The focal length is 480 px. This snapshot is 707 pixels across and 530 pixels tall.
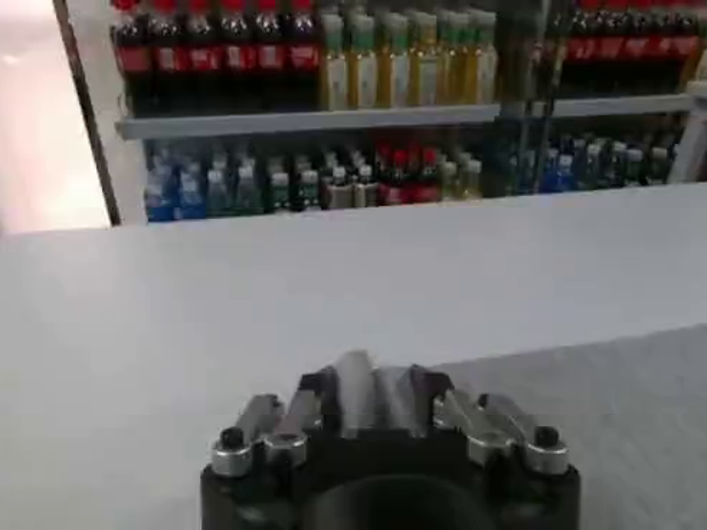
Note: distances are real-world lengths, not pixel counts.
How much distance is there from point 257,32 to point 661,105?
0.985 m

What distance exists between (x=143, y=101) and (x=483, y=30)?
2.559 ft

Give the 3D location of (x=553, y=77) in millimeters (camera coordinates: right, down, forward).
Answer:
(441, -414, 1054)

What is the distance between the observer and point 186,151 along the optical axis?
1.141 metres

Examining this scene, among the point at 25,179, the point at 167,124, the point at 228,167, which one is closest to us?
the point at 167,124

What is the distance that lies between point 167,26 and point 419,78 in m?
0.557

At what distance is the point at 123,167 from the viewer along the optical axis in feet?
3.465

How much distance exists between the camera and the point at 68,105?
5.102 ft

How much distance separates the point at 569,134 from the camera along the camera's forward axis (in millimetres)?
1279

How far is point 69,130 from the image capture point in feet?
5.232

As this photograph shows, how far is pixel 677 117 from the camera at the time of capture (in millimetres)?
1336

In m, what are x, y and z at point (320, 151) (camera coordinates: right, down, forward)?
(-0.084, -0.285, 1.201)

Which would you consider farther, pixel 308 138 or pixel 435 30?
pixel 308 138

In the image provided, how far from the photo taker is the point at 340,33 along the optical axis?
1035 mm

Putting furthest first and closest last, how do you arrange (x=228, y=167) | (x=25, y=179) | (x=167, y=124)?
1. (x=25, y=179)
2. (x=228, y=167)
3. (x=167, y=124)

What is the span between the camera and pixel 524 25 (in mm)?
1054

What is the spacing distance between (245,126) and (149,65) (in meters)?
0.228

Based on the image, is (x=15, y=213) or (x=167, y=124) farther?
(x=15, y=213)

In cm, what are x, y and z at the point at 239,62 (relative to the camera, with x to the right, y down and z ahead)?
(-24.4, -43.3, 101.6)

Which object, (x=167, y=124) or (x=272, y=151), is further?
(x=272, y=151)

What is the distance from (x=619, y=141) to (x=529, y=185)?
337mm

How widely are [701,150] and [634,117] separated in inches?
9.15

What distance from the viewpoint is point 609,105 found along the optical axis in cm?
117.5
